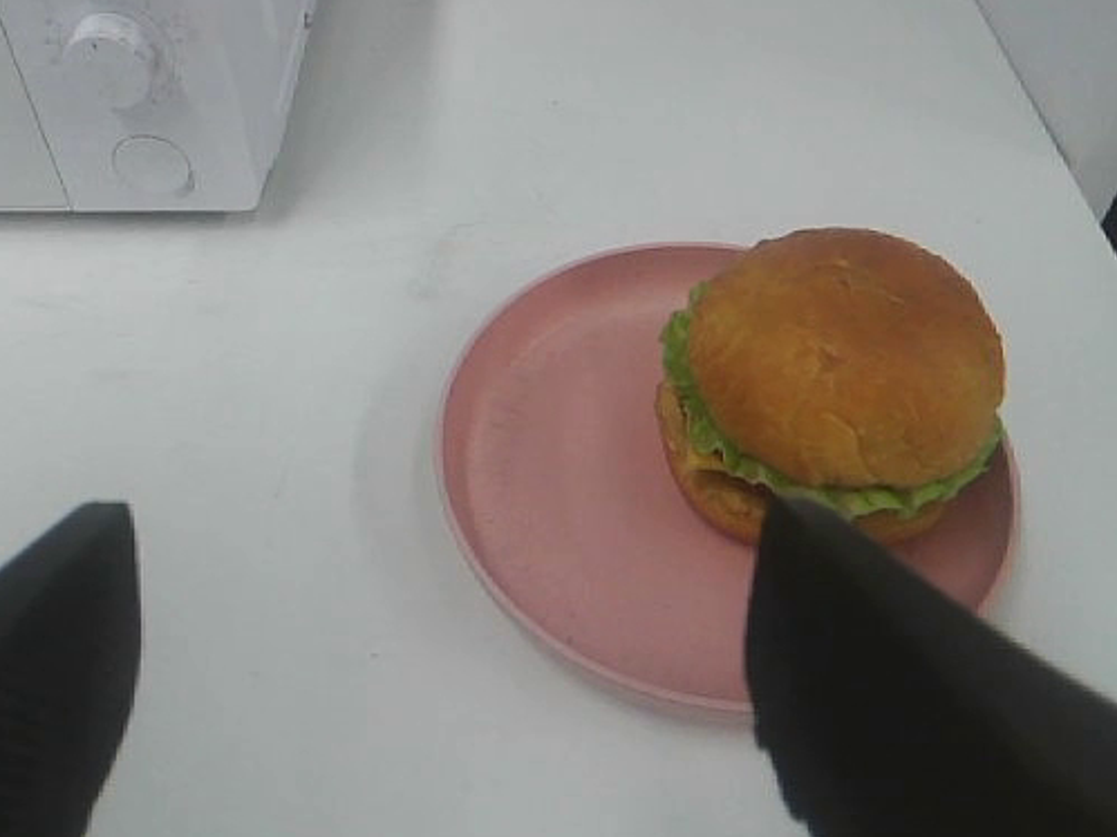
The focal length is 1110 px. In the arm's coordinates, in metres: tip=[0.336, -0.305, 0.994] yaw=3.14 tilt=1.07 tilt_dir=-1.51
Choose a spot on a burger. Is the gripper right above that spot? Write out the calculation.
Burger: at (836, 379)
Where the gripper would land: below the picture
Error right in the picture ≈ 0.111 m
Error up in the picture ≈ 0.148 m
Picture right, in the arm's axes = (cos(yaw), sin(yaw)) = (cos(3.14), sin(3.14)) = (-1.000, 0.002)
Picture up, in the arm's axes = (-sin(yaw), cos(yaw)) = (-0.002, -1.000)
Move = error right · picture right + error up · picture up = 0.111 · (-1.000, 0.002) + 0.148 · (-0.002, -1.000) = (-0.111, -0.148) m
Target = tip + move = (0.336, -0.305) + (-0.111, -0.148) = (0.225, -0.453) m
Distance to move = √((-0.111)² + (-0.148)²) = 0.185 m
Lined up (within 0.02 m)? 0.185 ≥ 0.02, so no
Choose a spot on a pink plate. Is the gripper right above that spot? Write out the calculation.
Pink plate: at (551, 466)
Where the gripper would land: below the picture
Error right in the picture ≈ 0.024 m
Error up in the picture ≈ 0.176 m
Picture right, in the arm's axes = (cos(yaw), sin(yaw)) = (cos(3.14), sin(3.14)) = (-1.000, 0.002)
Picture up, in the arm's axes = (-sin(yaw), cos(yaw)) = (-0.002, -1.000)
Move = error right · picture right + error up · picture up = 0.024 · (-1.000, 0.002) + 0.176 · (-0.002, -1.000) = (-0.024, -0.176) m
Target = tip + move = (0.336, -0.305) + (-0.024, -0.176) = (0.312, -0.481) m
Distance to move = √((-0.024)² + (-0.176)²) = 0.178 m
Lined up (within 0.02 m)? 0.178 ≥ 0.02, so no
